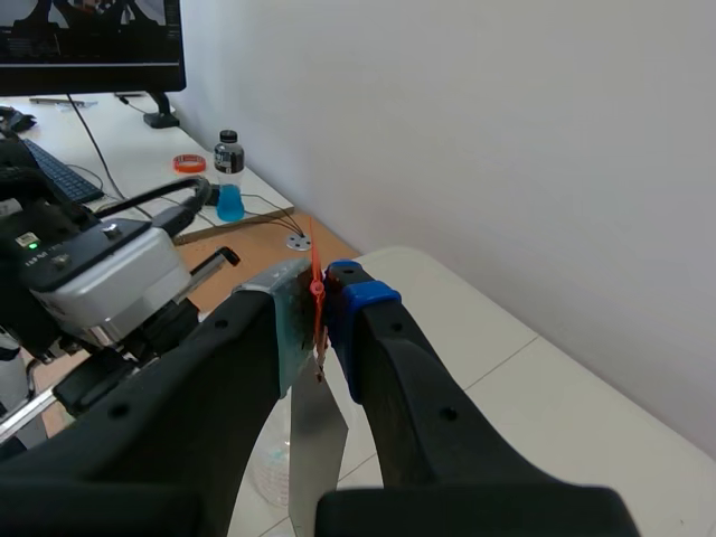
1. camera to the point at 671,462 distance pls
47.8 centimeters
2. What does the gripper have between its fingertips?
A thin red-orange object with a flat grey blade-like part
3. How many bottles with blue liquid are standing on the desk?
There is one bottle with blue liquid on the desk.
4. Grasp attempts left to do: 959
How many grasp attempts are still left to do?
959 grasp attempts
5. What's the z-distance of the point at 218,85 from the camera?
139.8 centimeters
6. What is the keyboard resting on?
The keyboard is resting on the white desk.
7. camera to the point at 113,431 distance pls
6.0 centimeters
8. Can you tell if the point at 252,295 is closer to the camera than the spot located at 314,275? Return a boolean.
true
